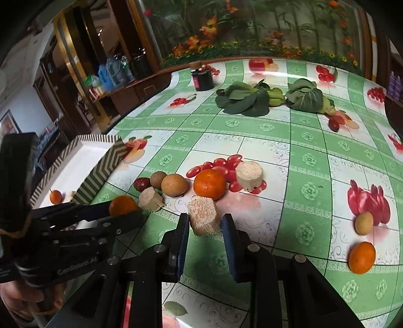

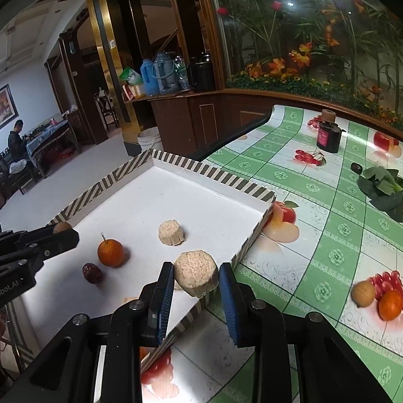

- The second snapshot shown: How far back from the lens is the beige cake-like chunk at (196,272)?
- 11.5 cm
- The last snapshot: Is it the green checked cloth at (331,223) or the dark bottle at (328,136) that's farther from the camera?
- The dark bottle
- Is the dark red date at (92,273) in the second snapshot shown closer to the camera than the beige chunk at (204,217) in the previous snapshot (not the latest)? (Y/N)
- N
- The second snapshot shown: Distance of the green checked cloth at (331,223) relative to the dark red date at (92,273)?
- 30.0 cm
